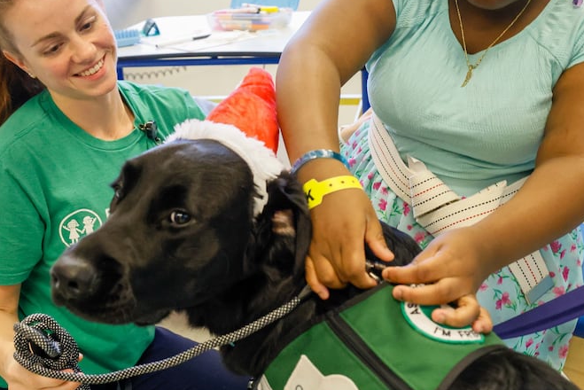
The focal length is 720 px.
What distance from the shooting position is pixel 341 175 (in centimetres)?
102

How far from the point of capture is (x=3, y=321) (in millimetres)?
1326

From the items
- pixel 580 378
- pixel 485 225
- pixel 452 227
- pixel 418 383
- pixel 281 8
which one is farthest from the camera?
pixel 281 8

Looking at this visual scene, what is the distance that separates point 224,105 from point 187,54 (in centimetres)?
154

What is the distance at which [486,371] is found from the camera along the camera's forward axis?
0.86 meters

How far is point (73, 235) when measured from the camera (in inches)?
53.9

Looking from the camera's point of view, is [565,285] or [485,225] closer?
[485,225]

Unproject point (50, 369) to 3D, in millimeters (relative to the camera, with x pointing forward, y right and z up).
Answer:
(1009, -338, -242)

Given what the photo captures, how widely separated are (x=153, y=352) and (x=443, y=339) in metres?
1.06

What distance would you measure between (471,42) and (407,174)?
0.25 m

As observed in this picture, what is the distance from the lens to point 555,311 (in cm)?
106

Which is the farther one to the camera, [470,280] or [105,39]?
[105,39]

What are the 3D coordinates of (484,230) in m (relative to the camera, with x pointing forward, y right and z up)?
(1.00, 0.26, -0.05)

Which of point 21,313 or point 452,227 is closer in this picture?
point 452,227

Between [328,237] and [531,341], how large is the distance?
1.59 ft

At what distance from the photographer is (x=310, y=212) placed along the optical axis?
1010mm

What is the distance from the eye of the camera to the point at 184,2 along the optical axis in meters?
4.88

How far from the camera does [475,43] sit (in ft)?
3.91

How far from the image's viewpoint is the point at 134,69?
9.68 feet

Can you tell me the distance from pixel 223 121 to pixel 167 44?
178 cm

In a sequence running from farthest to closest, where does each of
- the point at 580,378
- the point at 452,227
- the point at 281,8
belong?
the point at 281,8, the point at 580,378, the point at 452,227

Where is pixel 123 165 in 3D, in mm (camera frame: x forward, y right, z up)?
(1039, -245, 44)

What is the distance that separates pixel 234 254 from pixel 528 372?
0.41 metres
